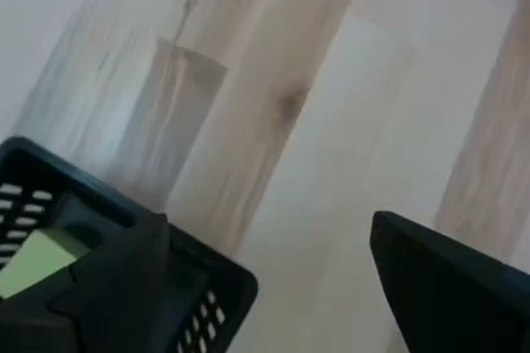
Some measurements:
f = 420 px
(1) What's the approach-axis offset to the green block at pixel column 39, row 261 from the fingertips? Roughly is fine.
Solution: 5 cm
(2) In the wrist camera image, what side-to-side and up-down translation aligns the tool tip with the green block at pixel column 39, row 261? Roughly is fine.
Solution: 9 cm left; 4 cm down
